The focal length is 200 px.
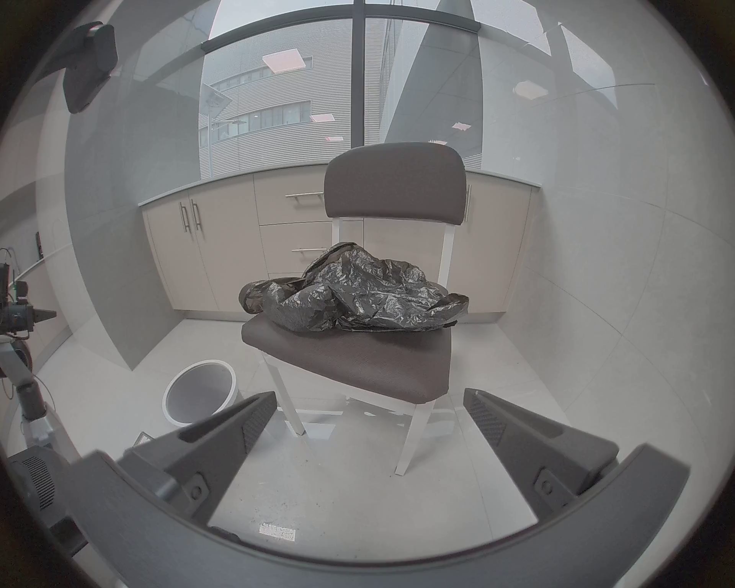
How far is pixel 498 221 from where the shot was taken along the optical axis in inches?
29.33

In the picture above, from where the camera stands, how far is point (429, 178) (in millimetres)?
429

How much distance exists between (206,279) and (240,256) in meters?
0.282

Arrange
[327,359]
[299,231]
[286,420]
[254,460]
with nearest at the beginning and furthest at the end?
[327,359] → [254,460] → [286,420] → [299,231]

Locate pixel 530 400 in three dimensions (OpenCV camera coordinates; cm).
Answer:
(66.5, 43.3, 60.4)

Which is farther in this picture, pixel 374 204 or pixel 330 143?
pixel 330 143

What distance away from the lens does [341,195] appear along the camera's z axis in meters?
0.521

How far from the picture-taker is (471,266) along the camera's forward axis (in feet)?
2.772

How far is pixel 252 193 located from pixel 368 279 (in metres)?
0.649

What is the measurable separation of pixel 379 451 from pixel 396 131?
152.8 centimetres

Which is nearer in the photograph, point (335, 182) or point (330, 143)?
point (335, 182)

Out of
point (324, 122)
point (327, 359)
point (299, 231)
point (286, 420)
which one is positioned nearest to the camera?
point (327, 359)

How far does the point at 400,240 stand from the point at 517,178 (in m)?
0.602

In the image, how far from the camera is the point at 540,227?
27.10 inches

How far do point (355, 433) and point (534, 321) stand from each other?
912mm

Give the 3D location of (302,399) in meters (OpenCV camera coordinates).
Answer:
(-0.243, 0.392, 0.671)

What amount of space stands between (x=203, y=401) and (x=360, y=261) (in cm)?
68.0

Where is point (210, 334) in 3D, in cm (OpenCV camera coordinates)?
(-91.3, 22.8, 95.7)

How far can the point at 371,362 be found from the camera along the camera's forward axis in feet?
0.851

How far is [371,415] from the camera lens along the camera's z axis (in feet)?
2.051

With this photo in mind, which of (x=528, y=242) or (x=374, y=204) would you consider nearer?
(x=374, y=204)

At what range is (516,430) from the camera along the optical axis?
0.167ft

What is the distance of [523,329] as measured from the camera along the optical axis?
32.95 inches
